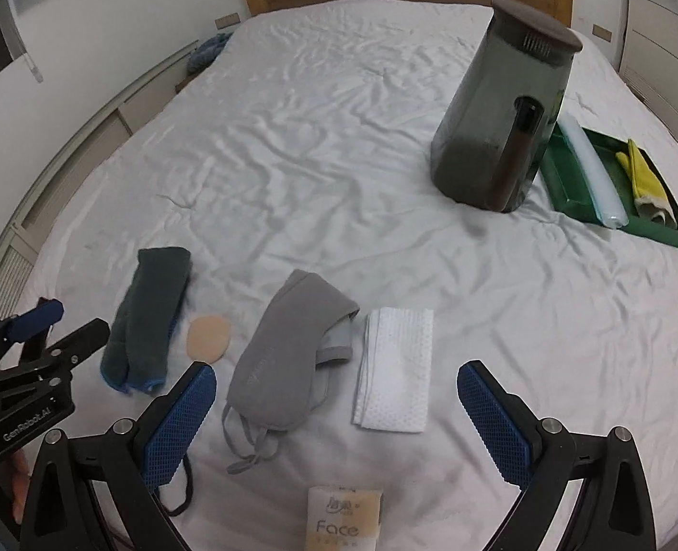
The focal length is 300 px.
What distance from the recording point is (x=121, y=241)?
0.339 meters

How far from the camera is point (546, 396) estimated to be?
7.15 inches

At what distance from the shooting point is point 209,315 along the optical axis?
0.851ft

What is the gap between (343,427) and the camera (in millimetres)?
197

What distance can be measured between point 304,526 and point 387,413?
0.109 m

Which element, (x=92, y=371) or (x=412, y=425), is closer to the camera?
(x=412, y=425)

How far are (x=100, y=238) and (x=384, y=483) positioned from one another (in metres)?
0.489

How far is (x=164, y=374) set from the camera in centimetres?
23.0

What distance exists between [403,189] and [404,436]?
24.4cm

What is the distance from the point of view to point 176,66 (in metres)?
1.109

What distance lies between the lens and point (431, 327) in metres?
0.229

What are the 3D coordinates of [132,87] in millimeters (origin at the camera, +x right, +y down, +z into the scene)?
(-938, -859, 899)

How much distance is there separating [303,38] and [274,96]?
49.3cm

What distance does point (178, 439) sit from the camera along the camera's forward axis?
0.066m

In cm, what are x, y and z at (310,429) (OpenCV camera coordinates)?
(-2.1, 11.4, 19.9)

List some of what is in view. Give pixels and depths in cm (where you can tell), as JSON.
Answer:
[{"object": "grey eye mask", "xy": [286, 359]}, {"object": "folded white cloth", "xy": [396, 368], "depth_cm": 21.5}, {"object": "folded dark green towel", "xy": [147, 317]}, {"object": "green tray", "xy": [567, 181], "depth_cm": 29.1}, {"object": "dark grey lidded bin", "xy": [499, 109]}]

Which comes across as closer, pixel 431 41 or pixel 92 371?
pixel 92 371

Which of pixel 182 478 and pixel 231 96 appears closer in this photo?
pixel 182 478
